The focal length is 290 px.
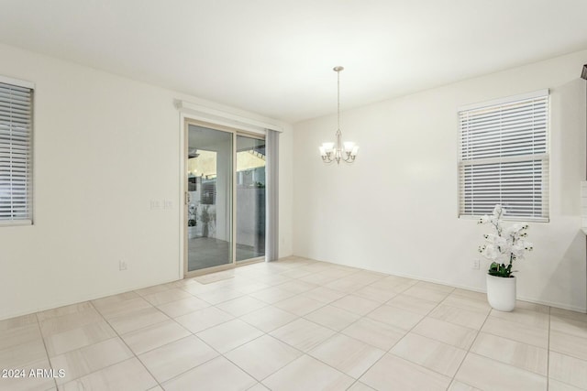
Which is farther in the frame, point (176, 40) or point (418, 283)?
point (418, 283)

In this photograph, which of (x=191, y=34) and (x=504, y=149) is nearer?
(x=191, y=34)

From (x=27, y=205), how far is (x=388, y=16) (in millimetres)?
3918

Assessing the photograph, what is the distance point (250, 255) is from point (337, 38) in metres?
3.84

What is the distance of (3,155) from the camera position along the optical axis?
2.83 m

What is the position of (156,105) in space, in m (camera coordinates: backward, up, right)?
(-3.87, 1.21, -1.85)

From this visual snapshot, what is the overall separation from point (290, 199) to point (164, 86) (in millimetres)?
2995

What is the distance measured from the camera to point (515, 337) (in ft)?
8.08

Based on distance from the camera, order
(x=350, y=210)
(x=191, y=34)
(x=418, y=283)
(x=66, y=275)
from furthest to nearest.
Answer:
(x=350, y=210) > (x=418, y=283) > (x=66, y=275) > (x=191, y=34)

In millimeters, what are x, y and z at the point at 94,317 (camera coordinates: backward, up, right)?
(-2852, -1212, -1982)

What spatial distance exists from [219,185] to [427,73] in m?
3.40

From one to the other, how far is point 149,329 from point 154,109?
108 inches

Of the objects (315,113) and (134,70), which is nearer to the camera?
(134,70)

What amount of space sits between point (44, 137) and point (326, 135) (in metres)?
3.94

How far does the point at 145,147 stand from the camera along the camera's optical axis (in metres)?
3.77

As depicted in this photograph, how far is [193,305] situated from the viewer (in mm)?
3180

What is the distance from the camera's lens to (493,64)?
324 centimetres

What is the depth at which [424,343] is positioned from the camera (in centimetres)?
236

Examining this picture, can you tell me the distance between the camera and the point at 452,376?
76.3 inches

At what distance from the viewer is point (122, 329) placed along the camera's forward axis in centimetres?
260

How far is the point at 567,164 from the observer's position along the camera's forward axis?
3.05m

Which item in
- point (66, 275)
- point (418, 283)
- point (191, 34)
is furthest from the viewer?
point (418, 283)

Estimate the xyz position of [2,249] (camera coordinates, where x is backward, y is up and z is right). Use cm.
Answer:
(-278, -52, -282)
